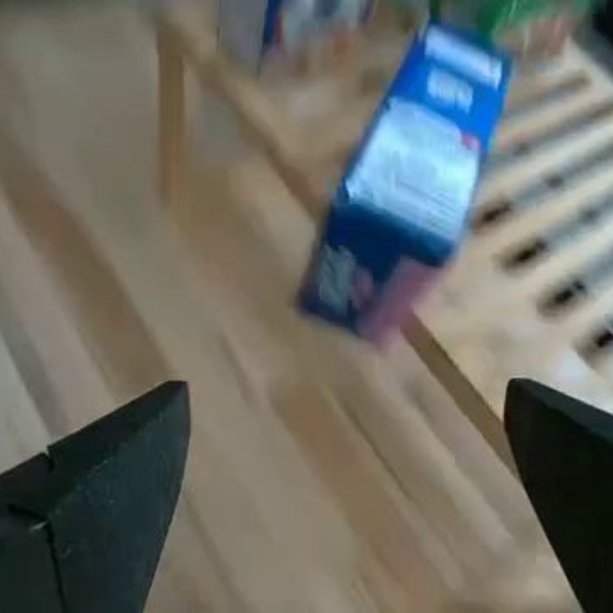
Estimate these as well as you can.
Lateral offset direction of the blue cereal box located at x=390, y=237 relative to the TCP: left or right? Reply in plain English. To reach the blue cereal box located at x=390, y=237, the hand has to go right.
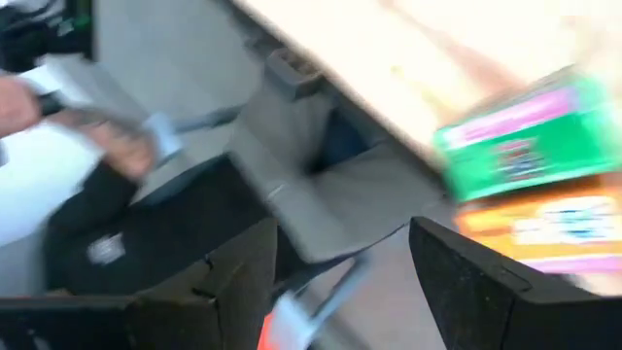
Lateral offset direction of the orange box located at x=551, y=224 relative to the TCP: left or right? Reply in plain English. To reach the orange box located at x=551, y=224, the hand has to go right.
